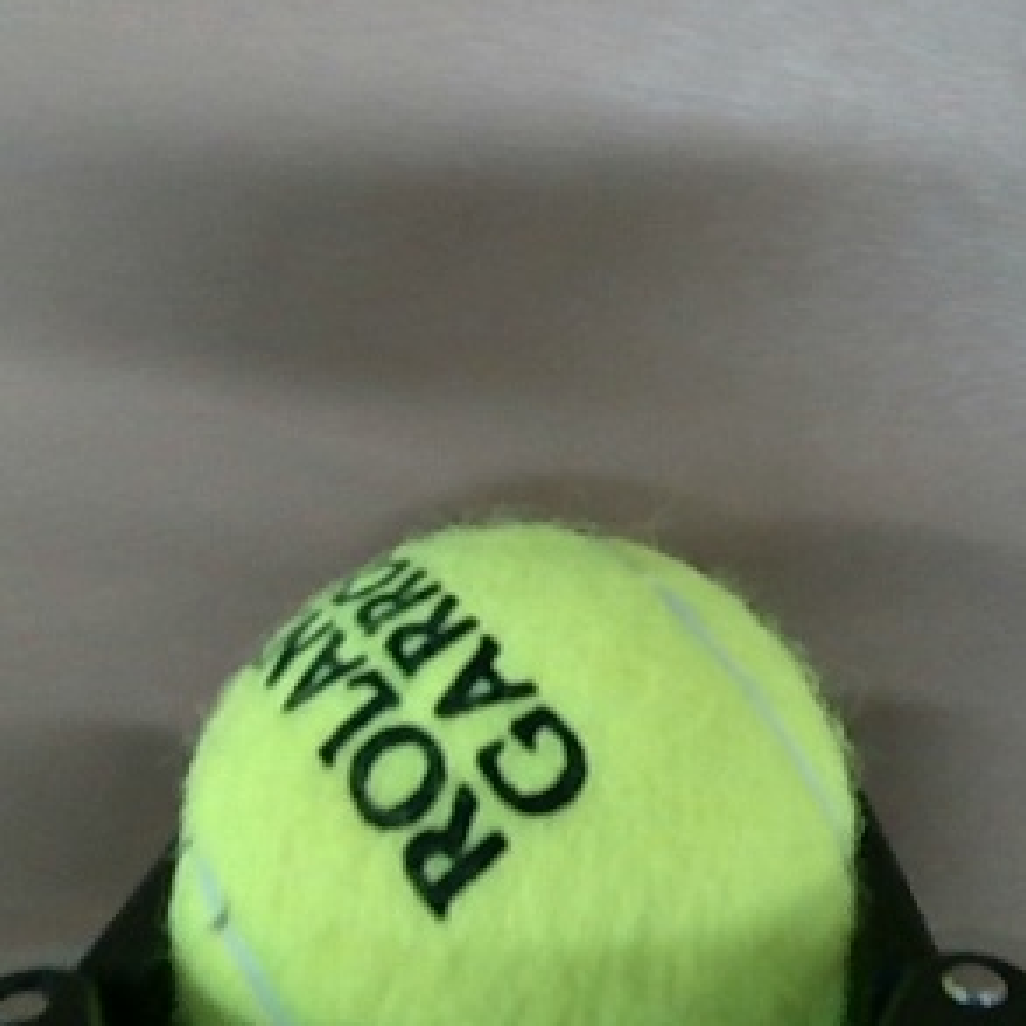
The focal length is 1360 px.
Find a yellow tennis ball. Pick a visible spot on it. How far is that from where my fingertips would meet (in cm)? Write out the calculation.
Where the fingertips would meet: at (535, 852), depth ≈ 16.4 cm
Yellow tennis ball: at (520, 905), depth ≈ 10.3 cm
Forward = object depth - fingertip depth = 10.3 - 16.4 = -6.1 cm
Right of the fingertips ≈ 0.3 cm
Down from the fingertips ≈ -1.8 cm
Total distance = √(forward² + right² + down²) = √((-6.1)² + 0.3² + (-1.8)²) = 6.4 cm
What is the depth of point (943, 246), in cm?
16.7
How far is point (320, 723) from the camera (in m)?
0.112
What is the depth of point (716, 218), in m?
0.168
